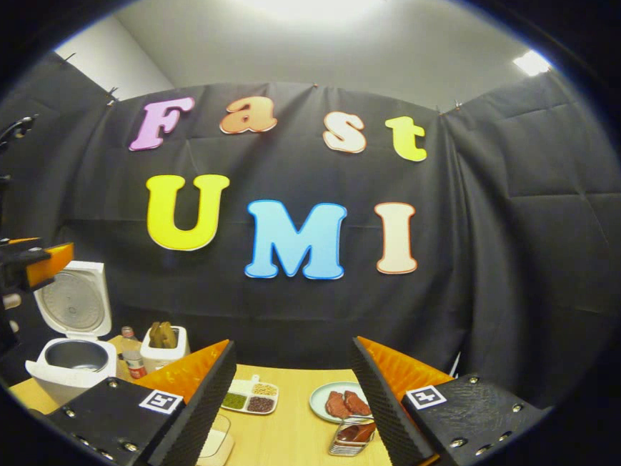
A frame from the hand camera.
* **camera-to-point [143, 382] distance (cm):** 6.2
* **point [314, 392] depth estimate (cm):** 47.7
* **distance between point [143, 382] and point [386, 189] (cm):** 93.2
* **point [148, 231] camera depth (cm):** 69.5
